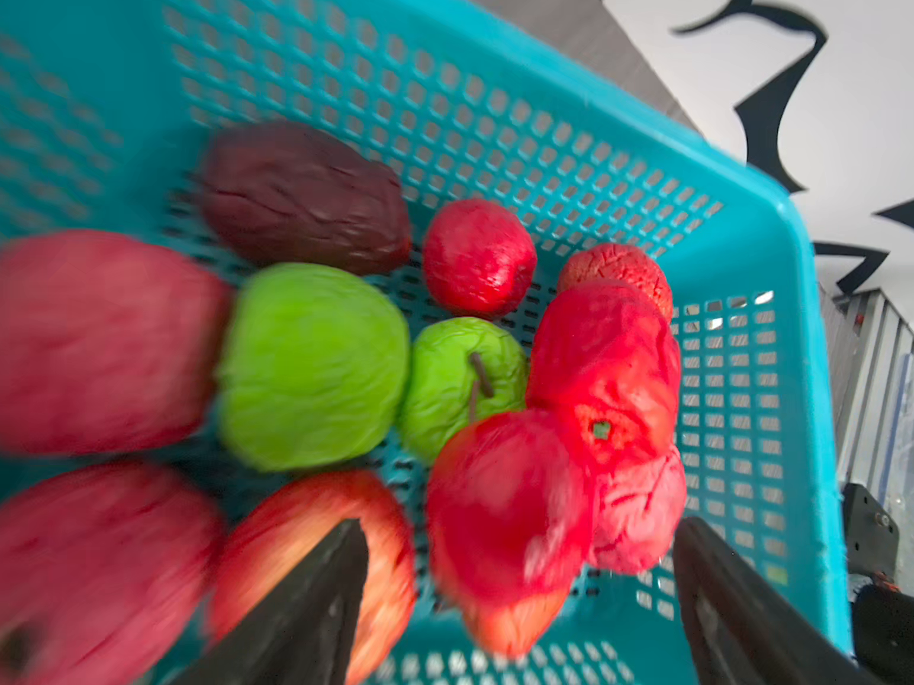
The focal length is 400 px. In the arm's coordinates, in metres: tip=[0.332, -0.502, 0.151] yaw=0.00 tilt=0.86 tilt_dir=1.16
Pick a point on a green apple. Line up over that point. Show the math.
Green apple: pixel (441, 385)
Where the gripper would land: (481, 531)
Offset right in the picture ≈ -0.004 m
Offset up in the picture ≈ 0.043 m
Picture right, in the arm's axes = (cos(yaw), sin(yaw)) = (cos(0.00), sin(0.00)) = (1.000, 0.000)
Picture up, in the arm's axes = (-sin(yaw), cos(yaw)) = (0.000, 1.000)
Move = offset right × picture right + offset up × picture up = -0.004 × (1.000, 0.000) + 0.043 × (0.000, 1.000) = (-0.004, 0.043) m
New position = tip + move = (0.332, -0.502) + (-0.004, 0.043) = (0.328, -0.459) m
Distance to move = √((-0.004)² + 0.043²) = 0.043 m
Lined up before moving (within 0.02 m)? 0.043 ≥ 0.02, so no
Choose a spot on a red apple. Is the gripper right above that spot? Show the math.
Red apple: pixel (480, 257)
Where the gripper would land: (481, 531)
Offset right in the picture ≈ 0.011 m
Offset up in the picture ≈ 0.096 m
Picture right, in the arm's axes = (cos(yaw), sin(yaw)) = (cos(0.00), sin(0.00)) = (1.000, 0.000)
Picture up, in the arm's axes = (-sin(yaw), cos(yaw)) = (0.000, 1.000)
Move = offset right × picture right + offset up × picture up = 0.011 × (1.000, 0.000) + 0.096 × (0.000, 1.000) = (0.011, 0.096) m
New position = tip + move = (0.332, -0.502) + (0.011, 0.096) = (0.343, -0.406) m
Distance to move = √(0.011² + 0.096²) = 0.097 m
Lined up (within 0.02 m)? 0.097 ≥ 0.02, so no
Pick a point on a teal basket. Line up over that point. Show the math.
Teal basket: pixel (90, 77)
Where the gripper would land: (481, 531)
Offset right in the picture ≈ -0.131 m
Offset up in the picture ≈ 0.136 m
Picture right, in the arm's axes = (cos(yaw), sin(yaw)) = (cos(0.00), sin(0.00)) = (1.000, 0.000)
Picture up, in the arm's axes = (-sin(yaw), cos(yaw)) = (0.000, 1.000)
Move = offset right × picture right + offset up × picture up = -0.131 × (1.000, 0.000) + 0.136 × (0.000, 1.000) = (-0.131, 0.136) m
New position = tip + move = (0.332, -0.502) + (-0.131, 0.136) = (0.201, -0.366) m
Distance to move = √((-0.131)² + 0.136²) = 0.189 m
Lined up before moving (within 0.02 m)? 0.189 ≥ 0.02, so no
